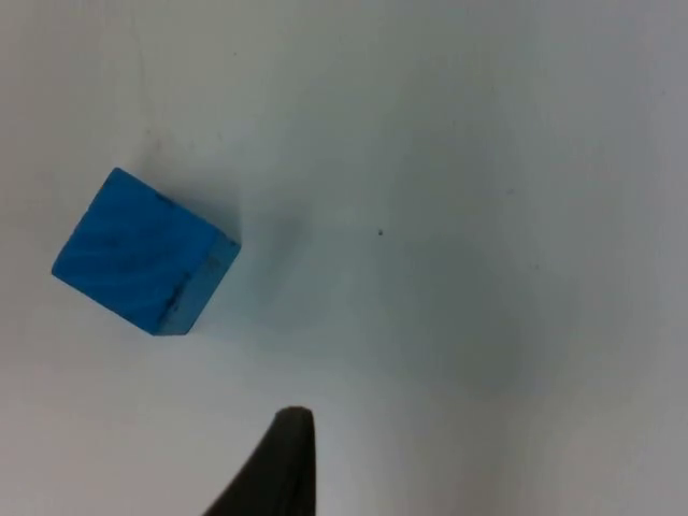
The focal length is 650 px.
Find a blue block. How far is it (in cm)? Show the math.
Pixel: (146, 258)
Opposite edges: (82, 218), (209, 297)
Size in pixels = √((209 − 82)² + (297 − 218)²) = 150 px
Physical size ≈ 6.4 cm
Depth = focal length × physical size ÷ size in pixels = 650 × 6.4 ÷ 150 = 27.7 cm
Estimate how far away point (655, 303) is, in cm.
30.1
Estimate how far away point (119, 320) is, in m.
0.305
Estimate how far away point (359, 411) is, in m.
0.299
